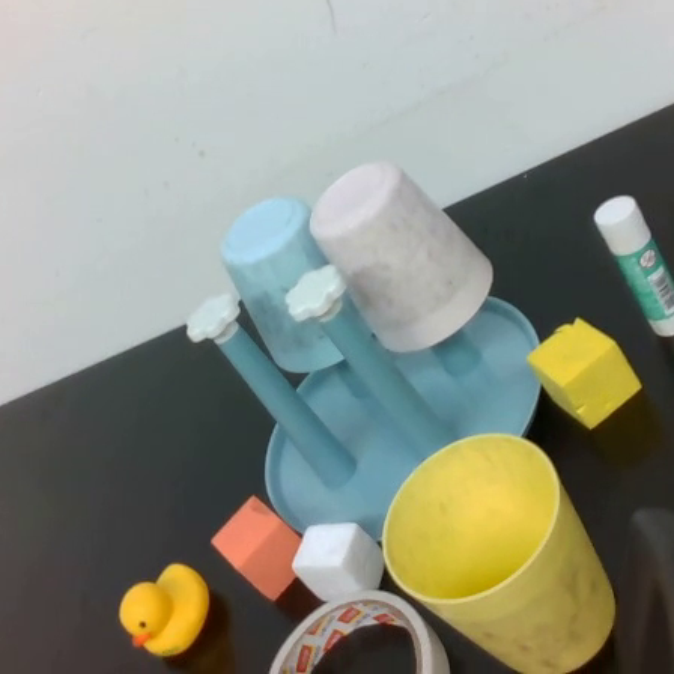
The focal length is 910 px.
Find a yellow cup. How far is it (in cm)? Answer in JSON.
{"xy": [501, 554], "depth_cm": 35.8}
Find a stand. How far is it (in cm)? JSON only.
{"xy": [351, 444], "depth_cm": 49.5}
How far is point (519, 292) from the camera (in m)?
0.514
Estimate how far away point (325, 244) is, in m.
0.425
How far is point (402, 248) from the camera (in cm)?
41.9
